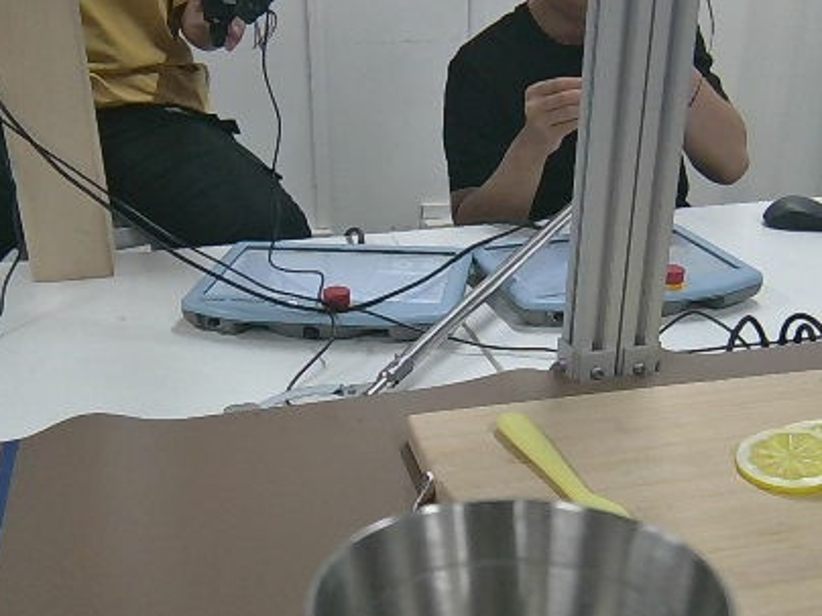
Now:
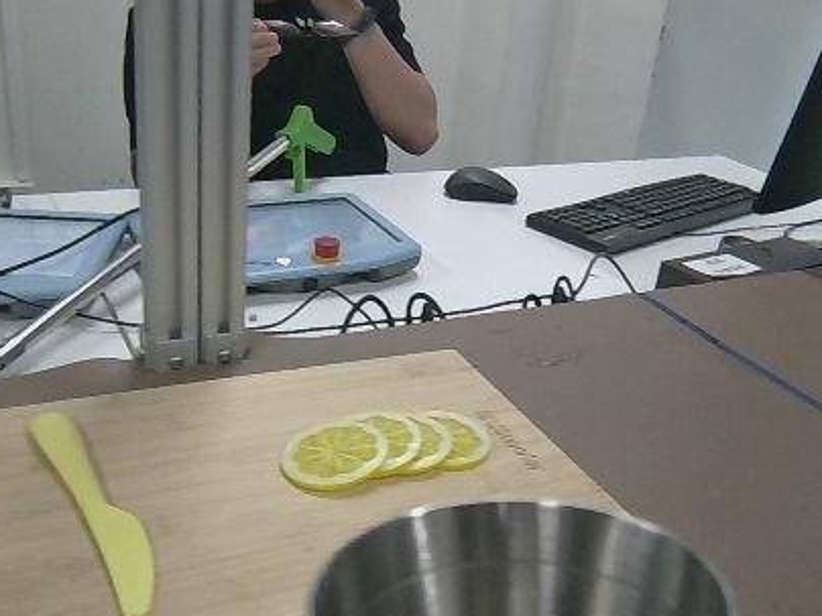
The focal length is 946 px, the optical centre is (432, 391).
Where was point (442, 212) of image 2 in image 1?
[767, 241]
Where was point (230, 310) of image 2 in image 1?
[647, 325]
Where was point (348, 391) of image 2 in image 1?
[776, 402]
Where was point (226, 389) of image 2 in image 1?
[654, 397]
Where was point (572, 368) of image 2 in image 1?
out of view
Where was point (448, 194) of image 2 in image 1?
[768, 224]
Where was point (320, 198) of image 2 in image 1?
hidden
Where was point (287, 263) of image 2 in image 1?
hidden
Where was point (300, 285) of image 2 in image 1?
hidden
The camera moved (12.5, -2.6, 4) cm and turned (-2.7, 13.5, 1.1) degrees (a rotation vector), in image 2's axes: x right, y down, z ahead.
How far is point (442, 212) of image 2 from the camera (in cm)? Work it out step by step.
In image 1: (767, 241)
Lens distortion: small
Corrected for the turn = (767, 241) rotated by (2.7, -13.5, -1.1) degrees = (530, 200)
Disparity in x = 530 - 442 = 88 px
Pixels from centre = 530 - 432 = 98 px
Depth = (focal length * move right - pixels from centre * move ahead) / disparity = (946 * 12.5 - 98 * 4) / 88 = (11825 - 392) / 88 = 11433 / 88 = 129.9 cm
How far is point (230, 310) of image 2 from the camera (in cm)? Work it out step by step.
In image 1: (647, 325)
Lens distortion: small
Corrected for the turn = (647, 325) rotated by (2.7, -13.5, -1.1) degrees = (419, 280)
Disparity in x = 419 - 230 = 189 px
Pixels from centre = 419 - 432 = -13 px
Depth = (focal length * move right - pixels from centre * move ahead) / disparity = (946 * 12.5 - (-13) * 4) / 189 = (11825 - (-52)) / 189 = 11877 / 189 = 62.8 cm
